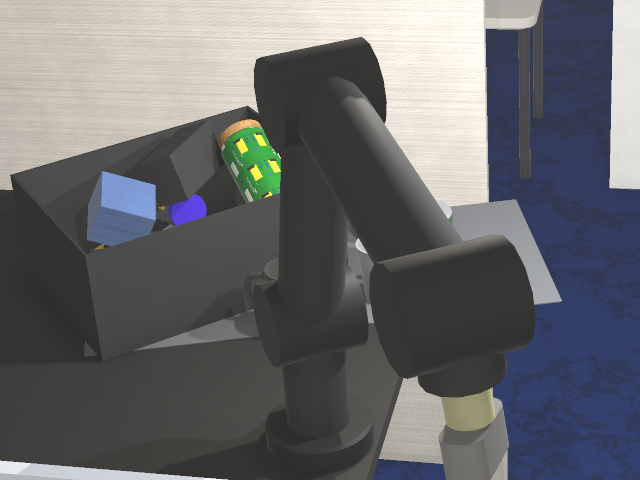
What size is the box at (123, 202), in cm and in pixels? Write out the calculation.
Actual size ~ 10.1 cm
Edges: (113, 245), (130, 178)
Size in the image = sqrt((130 - 113)**2 + (245 - 178)**2) = 69 px
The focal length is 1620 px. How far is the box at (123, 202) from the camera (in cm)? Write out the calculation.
Distance = focal length * actual size / size in the image = 1620 * 10.1 / 69 = 237.1 cm
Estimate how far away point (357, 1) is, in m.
2.84
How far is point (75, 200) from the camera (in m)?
2.49
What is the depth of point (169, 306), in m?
2.29
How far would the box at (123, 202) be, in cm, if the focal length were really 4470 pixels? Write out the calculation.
Distance = focal length * actual size / size in the image = 4470 * 10.1 / 69 = 654.3 cm
